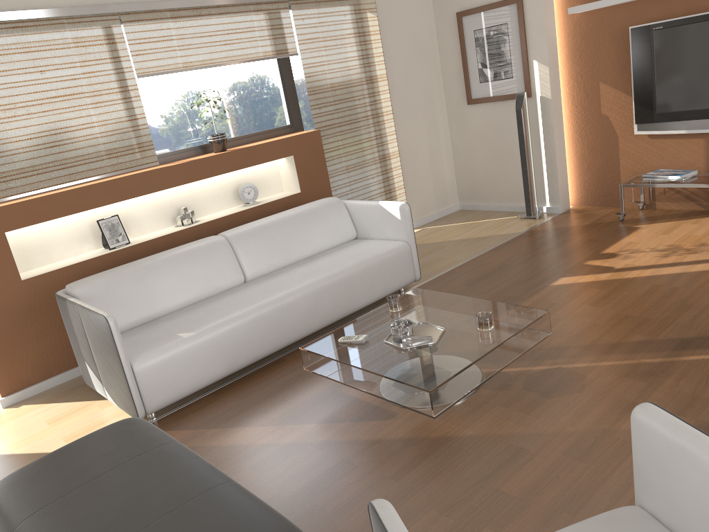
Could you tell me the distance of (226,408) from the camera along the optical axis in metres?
3.32

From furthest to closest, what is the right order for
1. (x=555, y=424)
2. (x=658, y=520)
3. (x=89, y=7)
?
1. (x=89, y=7)
2. (x=555, y=424)
3. (x=658, y=520)

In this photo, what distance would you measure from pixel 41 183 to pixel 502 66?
4123mm

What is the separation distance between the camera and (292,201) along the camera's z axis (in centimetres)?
517

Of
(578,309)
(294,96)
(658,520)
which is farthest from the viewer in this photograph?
(294,96)

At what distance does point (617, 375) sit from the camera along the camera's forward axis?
292 centimetres

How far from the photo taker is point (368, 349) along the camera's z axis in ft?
9.79

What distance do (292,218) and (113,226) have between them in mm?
1256

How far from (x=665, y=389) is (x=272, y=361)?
2.17 m

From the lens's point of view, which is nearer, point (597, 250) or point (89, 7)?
point (89, 7)

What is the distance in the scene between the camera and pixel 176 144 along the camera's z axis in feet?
15.8

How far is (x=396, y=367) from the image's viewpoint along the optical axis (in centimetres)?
275

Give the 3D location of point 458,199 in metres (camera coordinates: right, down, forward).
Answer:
(1.14, -0.73, 6.75)

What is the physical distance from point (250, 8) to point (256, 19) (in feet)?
0.29

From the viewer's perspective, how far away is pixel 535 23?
5440mm

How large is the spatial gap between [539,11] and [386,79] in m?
1.47

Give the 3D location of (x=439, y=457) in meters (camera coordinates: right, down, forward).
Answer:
(0.35, 0.80, 2.56)

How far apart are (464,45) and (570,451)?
463 centimetres

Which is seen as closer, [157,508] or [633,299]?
[157,508]

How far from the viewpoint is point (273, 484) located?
2588mm

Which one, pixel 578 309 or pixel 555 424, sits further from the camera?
pixel 578 309

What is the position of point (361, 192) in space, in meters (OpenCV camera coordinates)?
(0.07, -0.69, 5.78)

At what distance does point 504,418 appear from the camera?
2751 mm
